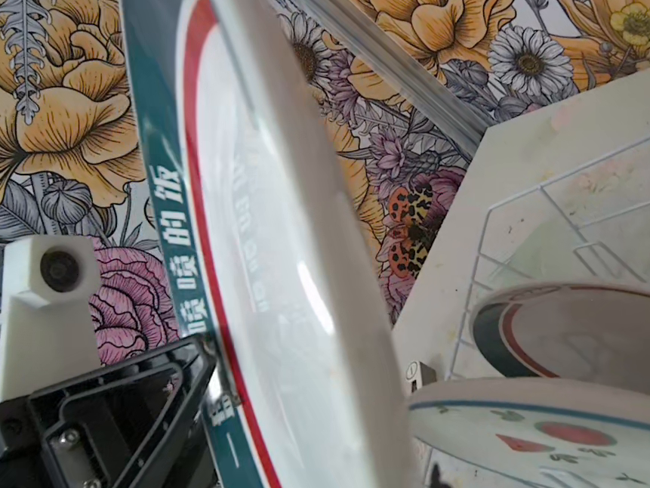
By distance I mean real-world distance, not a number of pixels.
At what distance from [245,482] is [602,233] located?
0.403 metres

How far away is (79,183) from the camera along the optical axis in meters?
0.687

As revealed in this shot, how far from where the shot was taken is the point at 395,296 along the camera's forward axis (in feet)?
2.679

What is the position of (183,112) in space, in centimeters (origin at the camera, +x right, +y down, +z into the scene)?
(-4.6, -4.2, 18.2)

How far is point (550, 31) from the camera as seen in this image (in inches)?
23.06

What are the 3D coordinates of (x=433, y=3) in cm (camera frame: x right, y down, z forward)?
(15.1, -30.8, 66.8)

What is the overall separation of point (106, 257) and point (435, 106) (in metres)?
0.525

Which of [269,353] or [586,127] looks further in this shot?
[586,127]

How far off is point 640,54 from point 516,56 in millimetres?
166

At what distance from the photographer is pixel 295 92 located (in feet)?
0.226

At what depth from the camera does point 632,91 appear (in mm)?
517

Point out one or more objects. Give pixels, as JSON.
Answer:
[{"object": "fruit-patterned plate", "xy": [627, 450]}]

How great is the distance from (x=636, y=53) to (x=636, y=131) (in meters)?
0.121

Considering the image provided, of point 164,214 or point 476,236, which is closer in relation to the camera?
point 164,214

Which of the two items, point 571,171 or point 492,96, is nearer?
point 571,171

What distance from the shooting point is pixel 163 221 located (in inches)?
8.70

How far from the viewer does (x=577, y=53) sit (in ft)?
1.930

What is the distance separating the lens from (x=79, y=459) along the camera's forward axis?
0.743 ft
